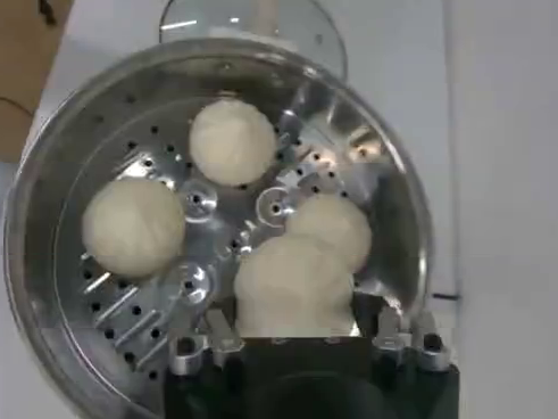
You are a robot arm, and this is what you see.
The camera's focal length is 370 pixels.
Q: What's the straight distance from point 139,58 over to point 15,49, in inches?
A: approximately 51.0in
Q: Compute the norm of the vector from point 189,302 to the tray seen at 141,302. I need it in inches.
A: approximately 1.4in
Q: How far away from the viewer does the tray seen at 141,302 sit, in inches?
A: approximately 11.4in
Q: Compare the depth of point 15,49 and point 359,122; which is closer to the camera?
A: point 359,122
Q: Would you say point 150,22 is behind point 139,58, depth-wise, from the camera's view? True or false?
A: true
Q: So which is further, point 538,118 or point 360,260?
A: point 538,118
Q: How far away from the viewer does point 189,302 sit, in inches?
A: approximately 11.7in
